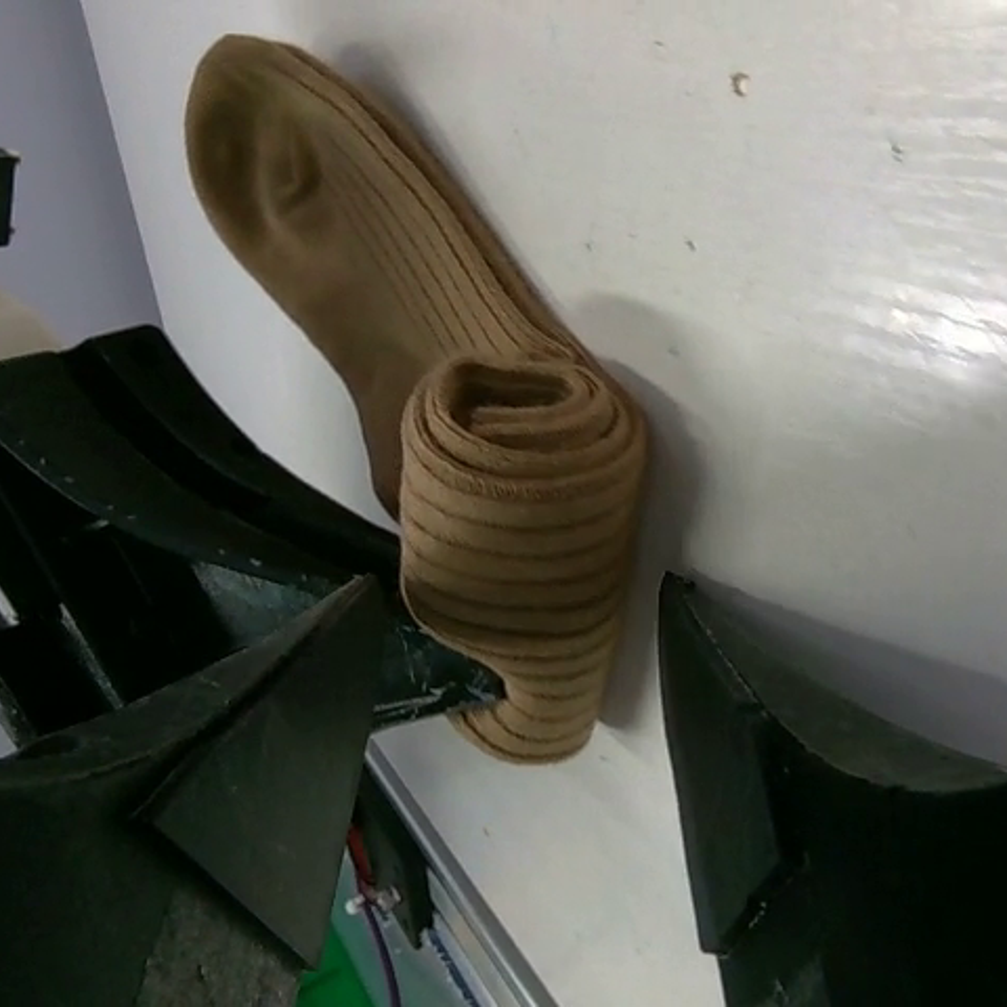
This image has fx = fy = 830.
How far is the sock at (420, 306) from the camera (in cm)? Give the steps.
Actual span ≈ 16.0 cm
Endpoints: (294, 47), (605, 684)
Apparent span = √((605 − 294)² + (684 − 47)²) = 709 px
Distance = focal length × actual span ÷ apparent span = 830 × 16.0 ÷ 709 = 18.7 cm
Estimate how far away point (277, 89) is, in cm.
19.1
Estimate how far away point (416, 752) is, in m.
0.331
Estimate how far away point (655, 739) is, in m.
0.172
